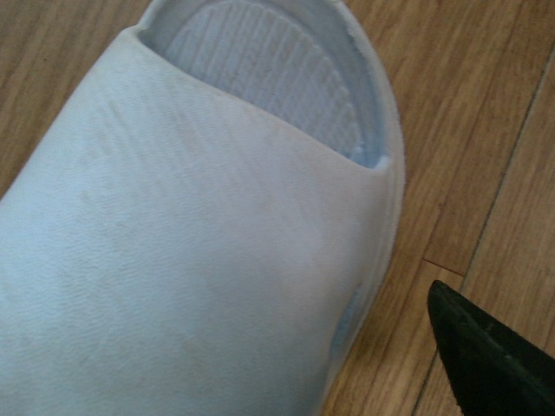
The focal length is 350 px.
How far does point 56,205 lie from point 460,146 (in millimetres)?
125

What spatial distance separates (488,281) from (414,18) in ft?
0.324

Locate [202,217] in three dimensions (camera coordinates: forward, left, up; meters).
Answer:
(0.064, 0.014, -0.001)

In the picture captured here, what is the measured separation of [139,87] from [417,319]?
0.359 ft

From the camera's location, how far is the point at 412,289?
0.118m

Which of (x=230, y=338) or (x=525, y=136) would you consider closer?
(x=230, y=338)

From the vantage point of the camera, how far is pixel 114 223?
62 millimetres

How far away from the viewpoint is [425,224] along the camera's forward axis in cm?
12.0

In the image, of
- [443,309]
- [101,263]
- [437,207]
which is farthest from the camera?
[437,207]

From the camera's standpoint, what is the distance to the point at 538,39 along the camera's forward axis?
12.9 cm

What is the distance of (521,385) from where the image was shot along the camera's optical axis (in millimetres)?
65

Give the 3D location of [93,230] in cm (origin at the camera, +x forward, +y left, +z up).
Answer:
(6.2, 3.3, -0.3)

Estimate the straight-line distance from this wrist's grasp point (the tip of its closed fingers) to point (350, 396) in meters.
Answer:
0.044

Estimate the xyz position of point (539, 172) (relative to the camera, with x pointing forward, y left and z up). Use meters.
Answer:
(0.125, -0.096, 0.015)

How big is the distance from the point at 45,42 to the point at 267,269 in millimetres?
116

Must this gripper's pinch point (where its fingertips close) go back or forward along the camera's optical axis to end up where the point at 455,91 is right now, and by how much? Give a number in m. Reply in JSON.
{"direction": "forward", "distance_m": 0.025}

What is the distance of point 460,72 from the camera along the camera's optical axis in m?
0.126

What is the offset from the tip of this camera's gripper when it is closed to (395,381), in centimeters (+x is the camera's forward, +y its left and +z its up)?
(1.5, -3.2, -3.5)

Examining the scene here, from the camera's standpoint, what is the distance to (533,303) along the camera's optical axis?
0.122 metres

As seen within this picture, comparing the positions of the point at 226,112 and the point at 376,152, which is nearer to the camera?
the point at 226,112

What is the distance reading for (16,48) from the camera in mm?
116

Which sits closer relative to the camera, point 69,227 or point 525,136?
point 69,227

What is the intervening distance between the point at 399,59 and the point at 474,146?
4.2cm

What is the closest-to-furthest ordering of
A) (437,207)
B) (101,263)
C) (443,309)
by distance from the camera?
1. (101,263)
2. (443,309)
3. (437,207)

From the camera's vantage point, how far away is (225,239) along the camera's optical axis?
0.064 m

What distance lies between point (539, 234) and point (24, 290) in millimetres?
153

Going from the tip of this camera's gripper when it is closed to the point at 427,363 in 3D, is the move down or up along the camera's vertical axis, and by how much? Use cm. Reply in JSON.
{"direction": "down", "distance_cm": 2.9}
